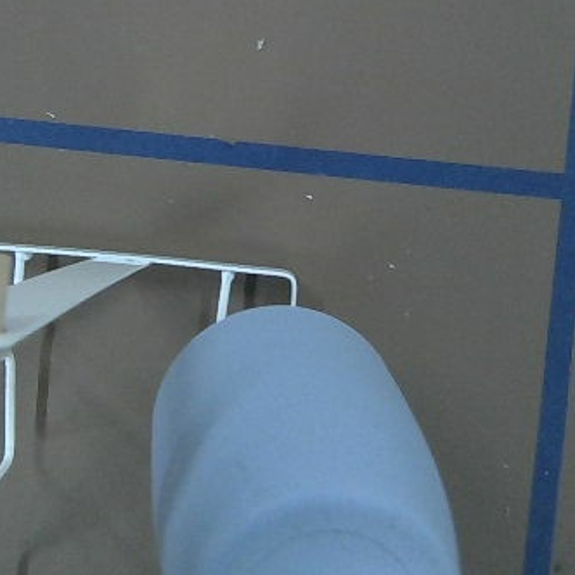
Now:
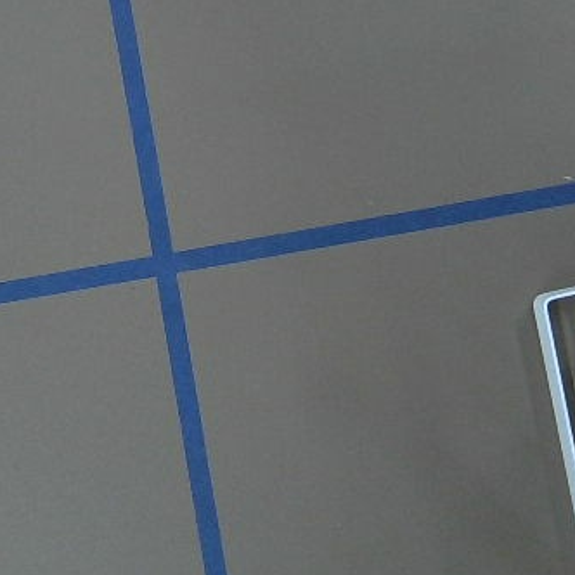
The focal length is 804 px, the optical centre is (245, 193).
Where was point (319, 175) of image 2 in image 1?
out of view
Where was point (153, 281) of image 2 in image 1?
out of view
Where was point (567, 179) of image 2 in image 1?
[50, 116]
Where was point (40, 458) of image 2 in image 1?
out of view
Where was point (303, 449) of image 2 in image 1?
out of view
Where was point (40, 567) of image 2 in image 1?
out of view
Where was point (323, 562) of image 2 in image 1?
out of view
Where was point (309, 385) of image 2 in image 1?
out of view
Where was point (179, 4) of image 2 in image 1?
out of view
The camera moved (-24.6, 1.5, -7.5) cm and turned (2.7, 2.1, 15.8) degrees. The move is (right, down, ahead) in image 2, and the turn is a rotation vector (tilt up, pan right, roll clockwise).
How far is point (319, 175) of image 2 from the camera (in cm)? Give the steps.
In image 1: out of view, so can't triangulate
Estimated depth ≈ 38.9 cm
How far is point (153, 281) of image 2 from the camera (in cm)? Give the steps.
In image 1: out of view, so can't triangulate
Estimated depth ≈ 38.7 cm
